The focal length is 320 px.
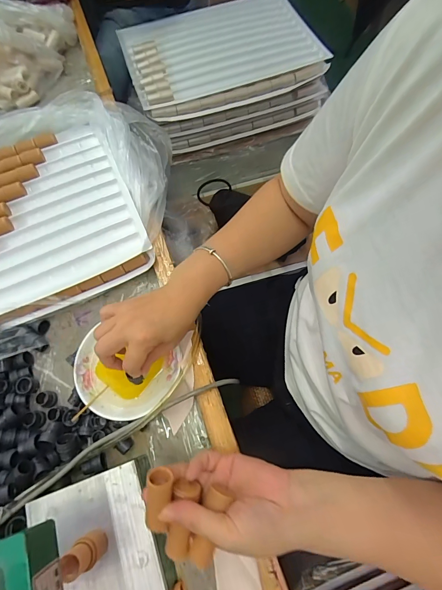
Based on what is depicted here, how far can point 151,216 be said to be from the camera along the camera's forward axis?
19.20 inches

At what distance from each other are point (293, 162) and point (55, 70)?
61.5 cm

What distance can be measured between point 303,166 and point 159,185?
0.26 m

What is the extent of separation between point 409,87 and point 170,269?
1.114 feet

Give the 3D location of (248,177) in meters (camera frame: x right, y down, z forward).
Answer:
(0.083, -0.371, 1.000)

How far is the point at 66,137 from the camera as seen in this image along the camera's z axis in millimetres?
562

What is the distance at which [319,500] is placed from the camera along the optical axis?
11.01 inches

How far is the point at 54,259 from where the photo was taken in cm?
45.7

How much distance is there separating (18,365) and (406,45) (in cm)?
51.4

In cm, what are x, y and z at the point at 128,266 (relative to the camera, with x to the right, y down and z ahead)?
(-13.8, -4.2, 46.4)

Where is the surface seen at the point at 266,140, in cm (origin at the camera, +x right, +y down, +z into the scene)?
(12.1, -42.7, 87.4)

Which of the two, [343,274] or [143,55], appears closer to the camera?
[343,274]

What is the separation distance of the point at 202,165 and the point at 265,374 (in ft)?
1.92

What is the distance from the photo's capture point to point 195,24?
799 millimetres

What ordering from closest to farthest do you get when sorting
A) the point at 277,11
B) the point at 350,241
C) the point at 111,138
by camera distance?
the point at 350,241 → the point at 111,138 → the point at 277,11

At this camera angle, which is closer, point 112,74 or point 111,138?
point 111,138

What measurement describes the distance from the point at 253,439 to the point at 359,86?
436 millimetres

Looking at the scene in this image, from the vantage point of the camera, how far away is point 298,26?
0.79 m

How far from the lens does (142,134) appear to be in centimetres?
57.3

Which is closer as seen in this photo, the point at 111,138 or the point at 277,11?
the point at 111,138

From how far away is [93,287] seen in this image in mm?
460

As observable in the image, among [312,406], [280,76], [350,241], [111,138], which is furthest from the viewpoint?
[280,76]

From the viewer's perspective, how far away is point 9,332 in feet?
1.38
